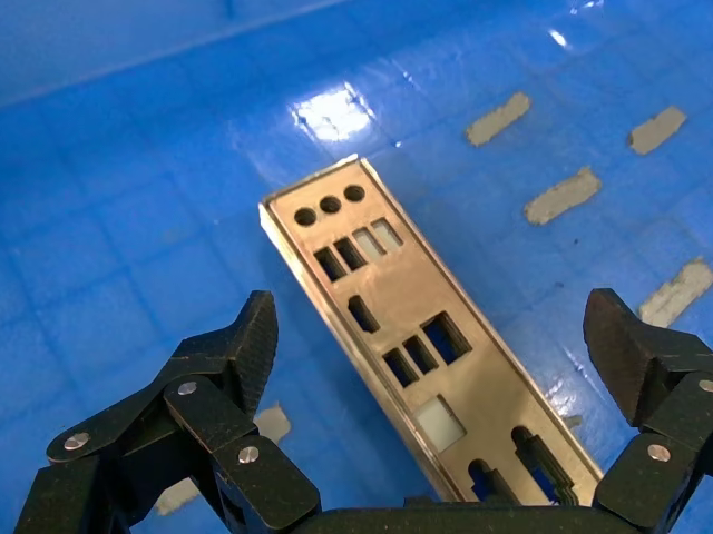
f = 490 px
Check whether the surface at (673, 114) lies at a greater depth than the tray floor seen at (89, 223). Yep
